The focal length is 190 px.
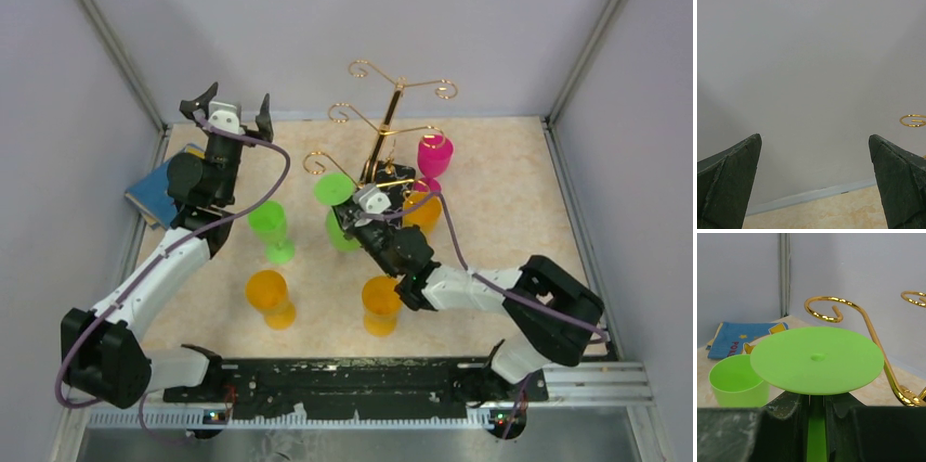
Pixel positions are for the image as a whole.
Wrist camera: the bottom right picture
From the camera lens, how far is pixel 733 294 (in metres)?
0.680

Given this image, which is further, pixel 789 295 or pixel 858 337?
pixel 789 295

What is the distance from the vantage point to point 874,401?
1.500ft

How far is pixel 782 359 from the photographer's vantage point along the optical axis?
0.107 metres

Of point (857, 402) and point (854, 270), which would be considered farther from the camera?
point (854, 270)

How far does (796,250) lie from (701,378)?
55.7 cm

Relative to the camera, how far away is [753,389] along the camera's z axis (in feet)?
0.852

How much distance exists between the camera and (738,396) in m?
0.254

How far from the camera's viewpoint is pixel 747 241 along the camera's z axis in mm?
640

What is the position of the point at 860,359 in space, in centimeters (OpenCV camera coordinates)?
(2.8, 0.7, 10.4)

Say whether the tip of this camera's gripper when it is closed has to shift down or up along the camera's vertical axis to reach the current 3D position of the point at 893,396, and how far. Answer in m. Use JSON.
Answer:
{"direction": "down", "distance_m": 0.106}

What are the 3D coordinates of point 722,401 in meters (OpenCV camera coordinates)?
(-0.125, 0.076, 0.266)

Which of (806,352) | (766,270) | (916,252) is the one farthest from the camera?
(766,270)

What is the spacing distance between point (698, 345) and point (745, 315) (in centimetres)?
19.7

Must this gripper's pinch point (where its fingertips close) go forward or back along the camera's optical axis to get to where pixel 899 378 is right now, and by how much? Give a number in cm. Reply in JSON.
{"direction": "forward", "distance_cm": 38.4}

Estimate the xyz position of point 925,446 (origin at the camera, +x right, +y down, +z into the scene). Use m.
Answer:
(0.019, 0.016, 0.029)

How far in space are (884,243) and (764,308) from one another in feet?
1.683

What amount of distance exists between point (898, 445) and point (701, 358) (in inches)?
24.62

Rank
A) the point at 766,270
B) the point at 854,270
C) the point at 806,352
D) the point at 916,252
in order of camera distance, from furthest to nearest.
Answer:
the point at 766,270 → the point at 854,270 → the point at 916,252 → the point at 806,352

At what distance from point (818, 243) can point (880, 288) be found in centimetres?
27.9

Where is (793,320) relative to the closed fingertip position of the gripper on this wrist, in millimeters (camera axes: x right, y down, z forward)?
(-77, -133, 646)

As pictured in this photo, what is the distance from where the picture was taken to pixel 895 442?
3.0 cm

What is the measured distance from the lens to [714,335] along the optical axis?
2.259ft

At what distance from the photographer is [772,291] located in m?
0.799

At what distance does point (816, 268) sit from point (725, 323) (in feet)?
1.265

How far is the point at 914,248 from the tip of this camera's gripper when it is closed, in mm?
491

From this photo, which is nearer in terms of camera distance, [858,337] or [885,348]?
[858,337]
